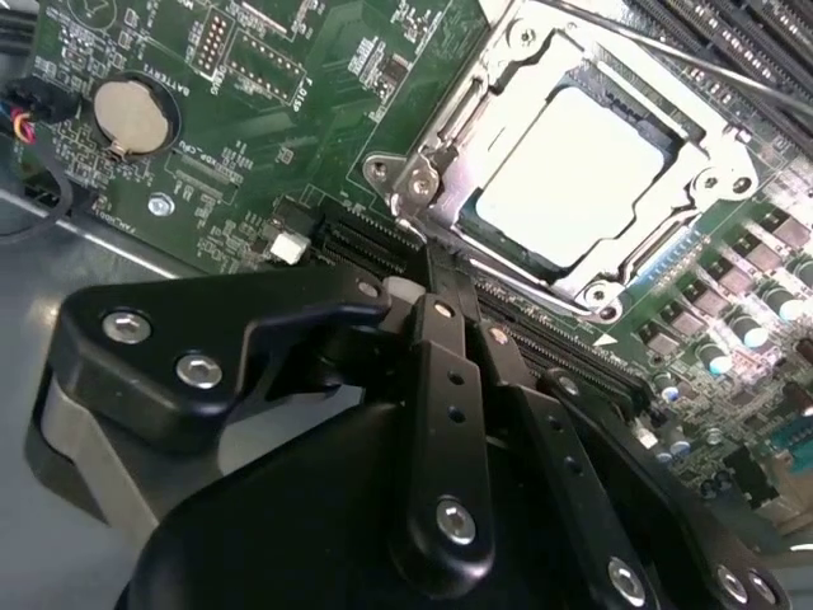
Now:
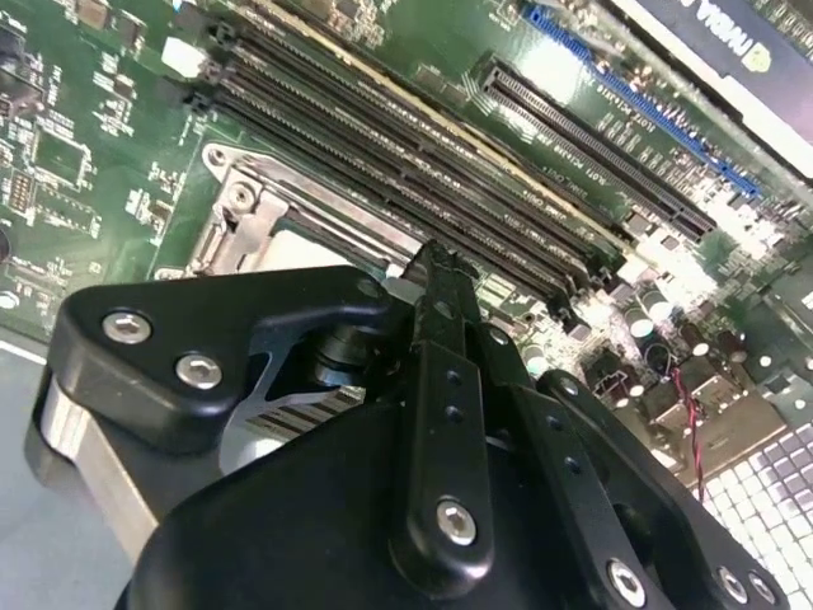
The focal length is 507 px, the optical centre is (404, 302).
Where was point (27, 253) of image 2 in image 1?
[199, 136]
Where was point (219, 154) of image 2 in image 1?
out of view
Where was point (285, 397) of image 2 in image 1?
on the gripper
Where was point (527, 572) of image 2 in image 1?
on the gripper
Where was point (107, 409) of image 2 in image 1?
on the gripper
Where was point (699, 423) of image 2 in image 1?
out of view
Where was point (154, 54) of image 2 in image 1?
out of view
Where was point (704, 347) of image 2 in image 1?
out of view
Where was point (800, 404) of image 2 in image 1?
out of view
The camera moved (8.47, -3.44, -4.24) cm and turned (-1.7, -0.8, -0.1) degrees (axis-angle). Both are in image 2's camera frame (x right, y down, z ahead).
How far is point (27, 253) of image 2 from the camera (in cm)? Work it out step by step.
In image 1: (199, 136)
Lens distortion: small
Without the rotation = (199, 136) rotated by (1.7, 0.8, 0.1) degrees = (205, 120)
Shift in x = 205 - 27 = 178 px
Pixels from centre = 205 - 404 = -199 px
Depth = (focal length * move right - pixels from centre * move ahead) / shift = (507 * 8.47 - (-199) * (-4.24)) / 178 = (4294.29 - 843.76) / 178 = 3450.53 / 178 = 19.4 cm
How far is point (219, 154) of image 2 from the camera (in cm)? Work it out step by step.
In image 1: out of view, so can't triangulate
Depth ≈ 16.4 cm
